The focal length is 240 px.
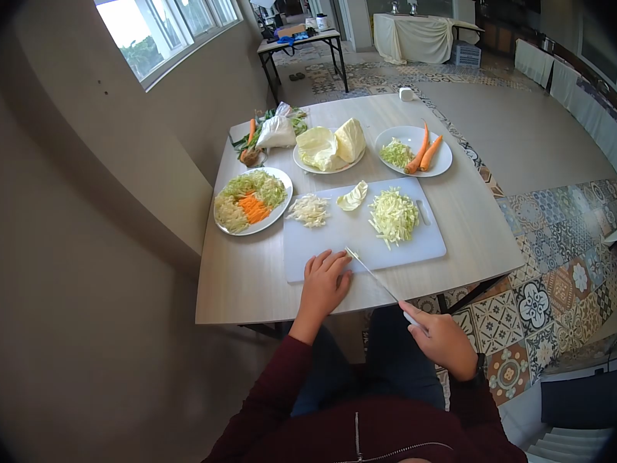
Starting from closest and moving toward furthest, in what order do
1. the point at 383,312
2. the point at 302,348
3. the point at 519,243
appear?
the point at 302,348 → the point at 383,312 → the point at 519,243

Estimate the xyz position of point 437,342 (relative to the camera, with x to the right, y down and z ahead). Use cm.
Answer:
(18.4, 15.6, 27.5)

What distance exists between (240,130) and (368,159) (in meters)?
0.532

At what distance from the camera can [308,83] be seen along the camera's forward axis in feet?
8.630

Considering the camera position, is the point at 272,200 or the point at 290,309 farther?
the point at 272,200

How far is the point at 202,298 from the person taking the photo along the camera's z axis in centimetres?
51.0

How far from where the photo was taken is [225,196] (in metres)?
0.600

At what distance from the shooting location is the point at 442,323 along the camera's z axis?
0.288 metres

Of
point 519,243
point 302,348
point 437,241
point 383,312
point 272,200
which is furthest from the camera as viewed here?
point 519,243

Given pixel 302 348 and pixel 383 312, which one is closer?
pixel 302 348

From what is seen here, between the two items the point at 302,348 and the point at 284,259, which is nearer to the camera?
the point at 302,348

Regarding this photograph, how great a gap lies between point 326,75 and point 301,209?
2.977m

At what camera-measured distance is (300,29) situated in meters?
1.694

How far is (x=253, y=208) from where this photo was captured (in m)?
0.593

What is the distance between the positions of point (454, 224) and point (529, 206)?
1.447m

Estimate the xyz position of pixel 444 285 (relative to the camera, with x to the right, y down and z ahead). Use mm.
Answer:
(277, 107, 418)

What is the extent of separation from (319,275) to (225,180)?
1.552 ft

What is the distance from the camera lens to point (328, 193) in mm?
591

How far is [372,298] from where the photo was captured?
1.445 ft

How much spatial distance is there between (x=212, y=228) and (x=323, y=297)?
377mm

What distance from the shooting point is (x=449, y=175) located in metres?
0.551

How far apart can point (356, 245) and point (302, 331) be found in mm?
210

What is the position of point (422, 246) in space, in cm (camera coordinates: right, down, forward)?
(24.1, 3.0, 46.1)
